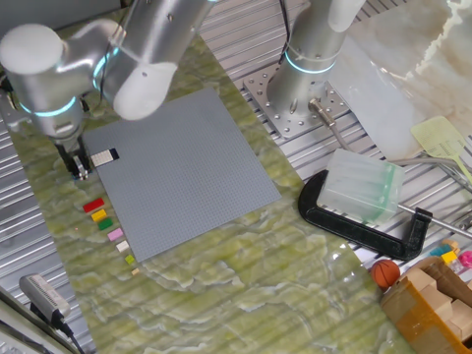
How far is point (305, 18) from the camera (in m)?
0.981
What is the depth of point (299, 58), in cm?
105.7
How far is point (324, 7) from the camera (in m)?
0.912
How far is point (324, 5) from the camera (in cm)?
90.6
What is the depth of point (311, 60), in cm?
104.6
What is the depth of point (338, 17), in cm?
91.6
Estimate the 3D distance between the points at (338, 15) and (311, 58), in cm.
14.3
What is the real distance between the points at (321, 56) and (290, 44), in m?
0.078
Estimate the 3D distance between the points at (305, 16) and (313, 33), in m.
0.041
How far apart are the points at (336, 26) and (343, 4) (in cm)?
7.0
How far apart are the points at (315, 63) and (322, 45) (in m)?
0.057
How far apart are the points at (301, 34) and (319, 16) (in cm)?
7.1
